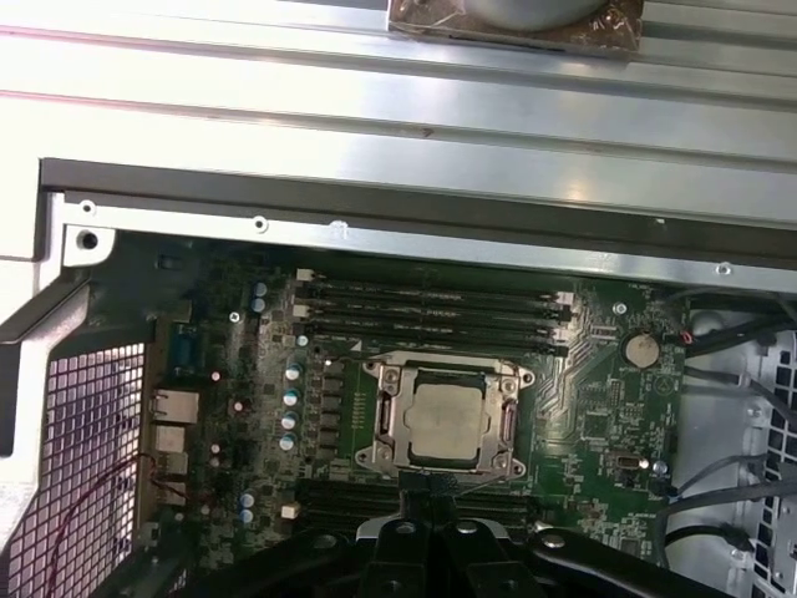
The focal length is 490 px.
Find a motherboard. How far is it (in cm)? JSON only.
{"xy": [341, 373], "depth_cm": 29.5}
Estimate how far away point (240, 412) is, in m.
0.295
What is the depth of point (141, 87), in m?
0.302
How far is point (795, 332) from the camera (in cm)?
29.8
